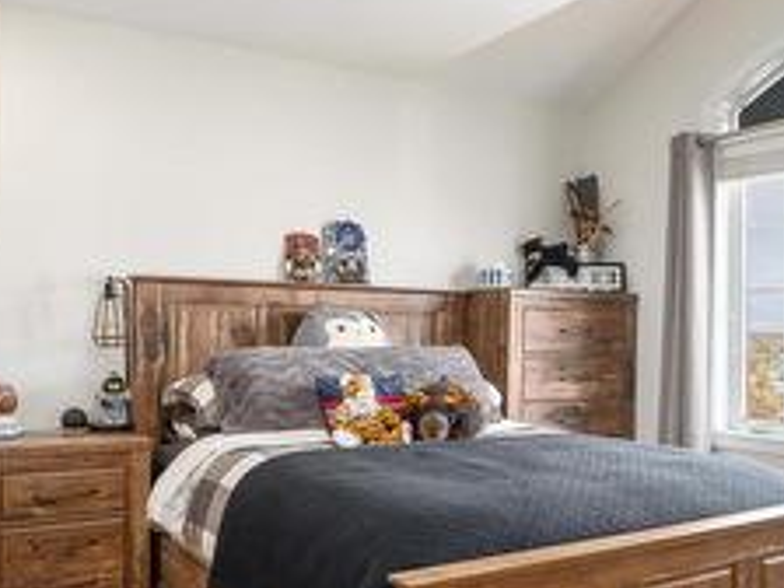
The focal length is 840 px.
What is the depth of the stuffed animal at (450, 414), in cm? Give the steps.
Edge pixels: (407, 414), (484, 414)
True size ≈ 28.2 cm
Size in the image = 484 − 407 = 77 px
Distance from the camera = focal length × true size ÷ size in the image = 840 × 28.2 ÷ 77 = 307.6 cm
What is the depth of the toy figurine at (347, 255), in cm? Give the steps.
Edge pixels: (345, 218), (345, 284)
True size ≈ 31.0 cm
Size in the image = 284 − 218 = 66 px
Distance from the camera = focal length × true size ÷ size in the image = 840 × 31.0 ÷ 66 = 394.5 cm
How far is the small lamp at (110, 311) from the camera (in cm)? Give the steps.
Edge pixels: (112, 275), (108, 348)
True size ≈ 29.9 cm
Size in the image = √((112 − 108)² + (348 − 275)²) = 73 px
Distance from the camera = focal length × true size ÷ size in the image = 840 × 29.9 ÷ 73 = 344.1 cm
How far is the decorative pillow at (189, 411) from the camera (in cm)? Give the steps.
Edge pixels: (190, 375), (190, 441)
True size ≈ 26.1 cm
Size in the image = 441 − 375 = 66 px
Distance from the camera = focal length × true size ÷ size in the image = 840 × 26.1 ÷ 66 = 332.2 cm
